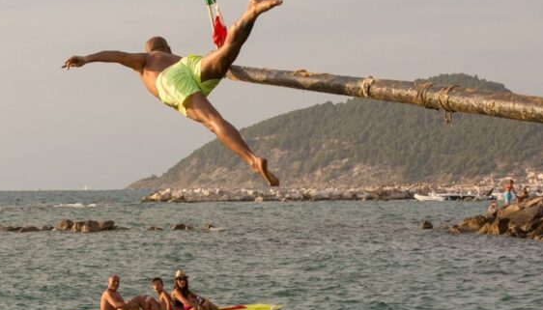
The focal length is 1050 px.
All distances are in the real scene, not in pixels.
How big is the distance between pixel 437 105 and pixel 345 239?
182 feet

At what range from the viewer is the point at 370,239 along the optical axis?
60279mm

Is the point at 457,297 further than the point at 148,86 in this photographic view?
Yes

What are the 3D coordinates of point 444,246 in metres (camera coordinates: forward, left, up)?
(52.10, -8.63, -4.57)

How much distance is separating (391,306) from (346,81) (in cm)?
2520

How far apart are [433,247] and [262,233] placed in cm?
1981

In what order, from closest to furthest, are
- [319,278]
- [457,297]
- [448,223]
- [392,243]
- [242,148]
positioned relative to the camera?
[242,148]
[457,297]
[319,278]
[392,243]
[448,223]

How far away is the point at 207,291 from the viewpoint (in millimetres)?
36353

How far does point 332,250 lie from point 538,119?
48.1 meters

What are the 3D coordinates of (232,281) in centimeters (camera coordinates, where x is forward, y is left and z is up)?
(3898, 145, -468)

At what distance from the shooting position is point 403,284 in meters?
35.7

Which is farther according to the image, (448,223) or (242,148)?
(448,223)

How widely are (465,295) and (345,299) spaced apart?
3.77 m

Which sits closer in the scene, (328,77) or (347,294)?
(328,77)

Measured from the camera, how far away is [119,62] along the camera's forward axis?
210 inches

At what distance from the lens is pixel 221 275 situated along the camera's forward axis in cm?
4106

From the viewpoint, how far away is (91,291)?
36700mm

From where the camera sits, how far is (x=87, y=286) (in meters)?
38.2

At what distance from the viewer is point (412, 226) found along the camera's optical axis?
7418 centimetres

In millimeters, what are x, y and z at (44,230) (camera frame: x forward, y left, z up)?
(73567, 15681, -5224)

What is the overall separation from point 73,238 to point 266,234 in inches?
482

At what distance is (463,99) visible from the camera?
4862 millimetres

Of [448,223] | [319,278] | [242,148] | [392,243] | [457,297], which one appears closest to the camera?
[242,148]
